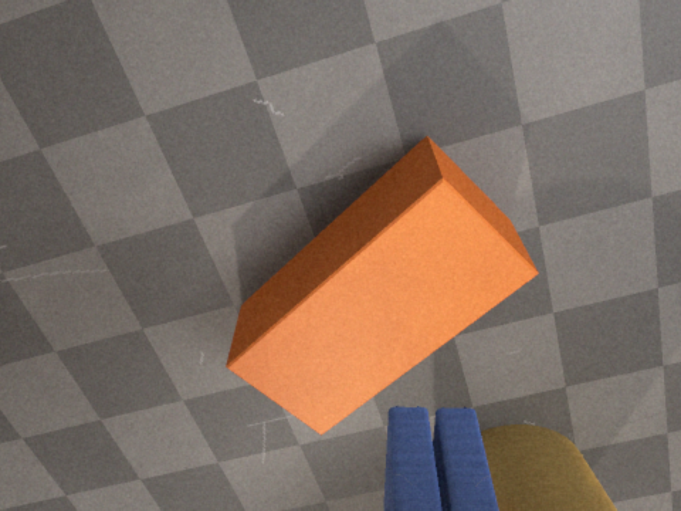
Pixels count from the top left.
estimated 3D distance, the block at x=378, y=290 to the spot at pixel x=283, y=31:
6.3 centimetres
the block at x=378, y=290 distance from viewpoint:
14.2 centimetres
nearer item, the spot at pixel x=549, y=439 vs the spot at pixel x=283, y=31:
the spot at pixel x=283, y=31
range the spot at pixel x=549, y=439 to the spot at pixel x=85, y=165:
15.8 centimetres
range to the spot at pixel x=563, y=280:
17.4 centimetres
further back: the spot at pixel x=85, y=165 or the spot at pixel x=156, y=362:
the spot at pixel x=156, y=362
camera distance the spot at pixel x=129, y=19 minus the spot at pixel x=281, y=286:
-2.2 centimetres
